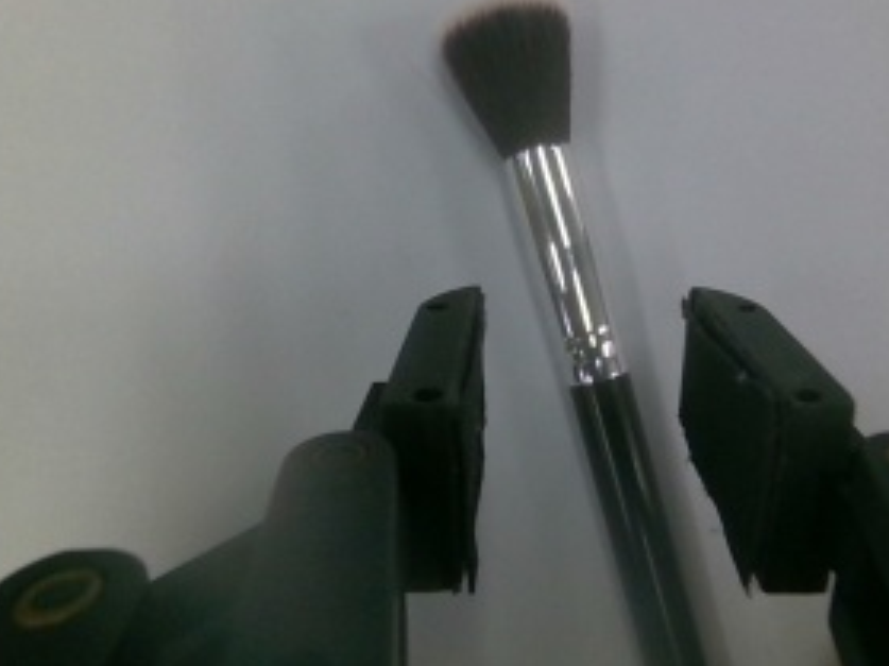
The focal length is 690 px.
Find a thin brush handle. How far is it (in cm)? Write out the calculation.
Location: (603, 390)
Opposite edges: (582, 425), (634, 411)
Span in pixels = √((634 - 582)² + (425 - 411)²) = 54 px
Actual span ≈ 1.0 cm
Depth = focal length · actual span / span in pixels = 690 · 1.0 / 54 = 12.8 cm
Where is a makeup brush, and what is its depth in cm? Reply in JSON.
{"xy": [505, 49], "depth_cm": 12.5}
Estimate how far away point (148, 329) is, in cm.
14.5
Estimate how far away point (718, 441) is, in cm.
8.7
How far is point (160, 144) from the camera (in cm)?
14.6
